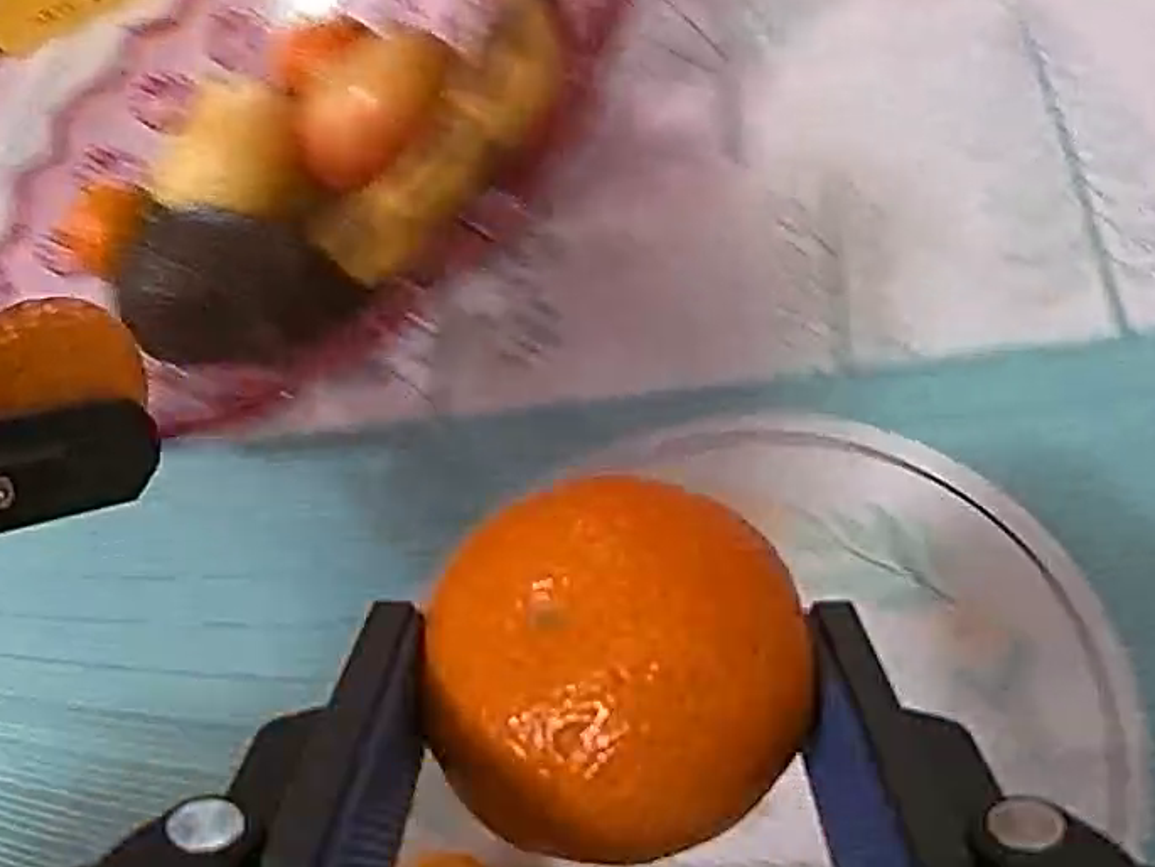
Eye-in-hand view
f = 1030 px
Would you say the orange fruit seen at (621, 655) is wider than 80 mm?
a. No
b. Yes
a
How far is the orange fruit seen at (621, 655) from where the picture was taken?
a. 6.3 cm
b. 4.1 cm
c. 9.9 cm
c
